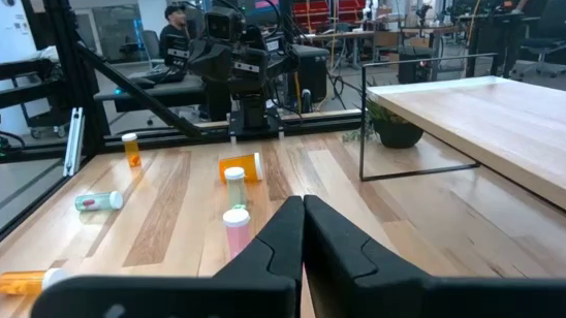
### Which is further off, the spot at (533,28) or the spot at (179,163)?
the spot at (533,28)

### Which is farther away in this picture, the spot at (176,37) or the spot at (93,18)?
the spot at (93,18)

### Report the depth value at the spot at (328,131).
78.3 centimeters

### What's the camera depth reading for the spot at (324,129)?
78.0 centimeters

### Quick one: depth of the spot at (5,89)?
80.4 centimeters

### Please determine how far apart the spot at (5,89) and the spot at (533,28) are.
552.9 centimeters

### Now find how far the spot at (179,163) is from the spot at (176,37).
23.7 centimeters

